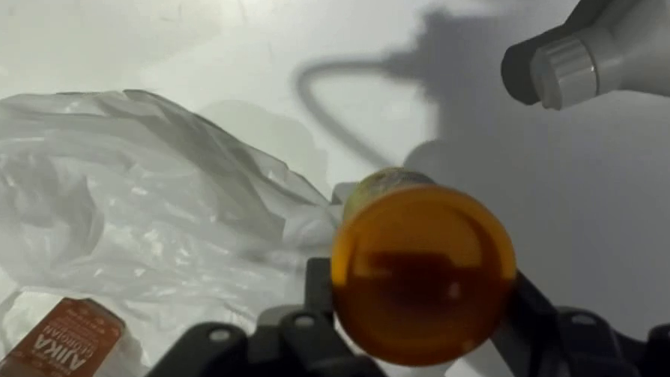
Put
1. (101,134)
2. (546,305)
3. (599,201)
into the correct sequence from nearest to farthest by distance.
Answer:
(546,305) → (101,134) → (599,201)

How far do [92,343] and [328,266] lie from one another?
222 mm

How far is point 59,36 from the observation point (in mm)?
293

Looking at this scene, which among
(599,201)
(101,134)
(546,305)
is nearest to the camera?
(546,305)

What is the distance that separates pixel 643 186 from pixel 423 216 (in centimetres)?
20.8

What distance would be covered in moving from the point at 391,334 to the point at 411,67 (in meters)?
0.173

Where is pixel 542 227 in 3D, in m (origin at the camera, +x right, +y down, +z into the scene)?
(0.119, 0.023, 0.323)

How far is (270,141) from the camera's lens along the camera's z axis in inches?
12.21

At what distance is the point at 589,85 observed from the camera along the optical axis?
25.8 centimetres

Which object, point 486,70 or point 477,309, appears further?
point 486,70

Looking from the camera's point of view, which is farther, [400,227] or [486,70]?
[486,70]

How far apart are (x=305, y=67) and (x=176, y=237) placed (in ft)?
0.365

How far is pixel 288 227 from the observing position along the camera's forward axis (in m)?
0.296

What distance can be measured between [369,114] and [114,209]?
0.463 feet

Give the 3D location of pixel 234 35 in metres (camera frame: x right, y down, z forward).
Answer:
(-0.053, -0.080, 0.289)

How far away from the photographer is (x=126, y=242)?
268mm

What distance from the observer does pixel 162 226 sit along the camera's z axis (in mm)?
263

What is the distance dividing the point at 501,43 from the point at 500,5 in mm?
18

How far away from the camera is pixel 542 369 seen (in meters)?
0.132

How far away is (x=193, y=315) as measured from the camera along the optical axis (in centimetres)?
33.2

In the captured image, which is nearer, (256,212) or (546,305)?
(546,305)

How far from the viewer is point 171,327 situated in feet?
1.106

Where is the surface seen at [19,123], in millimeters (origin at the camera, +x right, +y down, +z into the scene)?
(-149, -31, 254)
